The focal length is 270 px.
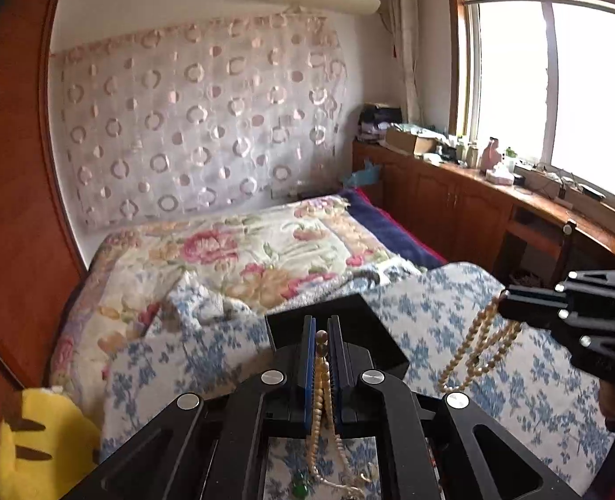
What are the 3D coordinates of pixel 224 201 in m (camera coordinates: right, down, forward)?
(-0.661, -0.381, 2.065)

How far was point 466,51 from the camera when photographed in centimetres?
136.4

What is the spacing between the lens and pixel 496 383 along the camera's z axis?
0.259 metres

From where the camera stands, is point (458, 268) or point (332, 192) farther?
point (332, 192)

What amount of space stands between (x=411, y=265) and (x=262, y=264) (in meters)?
0.565

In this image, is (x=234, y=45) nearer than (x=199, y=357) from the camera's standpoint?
No

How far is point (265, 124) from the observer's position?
1907 millimetres

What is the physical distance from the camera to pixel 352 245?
1.130 meters

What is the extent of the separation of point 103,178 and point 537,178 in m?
2.915

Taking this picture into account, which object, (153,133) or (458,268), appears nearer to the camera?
(458,268)

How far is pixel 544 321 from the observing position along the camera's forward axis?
12.0cm

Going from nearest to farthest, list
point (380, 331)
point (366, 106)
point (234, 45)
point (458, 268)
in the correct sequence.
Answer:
point (380, 331), point (458, 268), point (234, 45), point (366, 106)

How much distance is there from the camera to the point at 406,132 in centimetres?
166.8

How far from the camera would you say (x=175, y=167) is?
1.782m

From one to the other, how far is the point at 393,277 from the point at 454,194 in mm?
884

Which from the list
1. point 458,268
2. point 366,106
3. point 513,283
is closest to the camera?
point 458,268

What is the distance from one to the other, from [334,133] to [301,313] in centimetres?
209.0

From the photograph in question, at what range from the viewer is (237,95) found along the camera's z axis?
171.6 centimetres

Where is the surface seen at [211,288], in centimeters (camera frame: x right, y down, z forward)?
(-33.2, 13.2, 89.2)

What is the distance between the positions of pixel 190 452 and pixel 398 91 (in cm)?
249.8

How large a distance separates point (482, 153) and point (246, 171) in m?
1.710

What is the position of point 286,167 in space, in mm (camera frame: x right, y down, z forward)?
(-173, -669, 2124)

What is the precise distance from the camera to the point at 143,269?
0.978 m
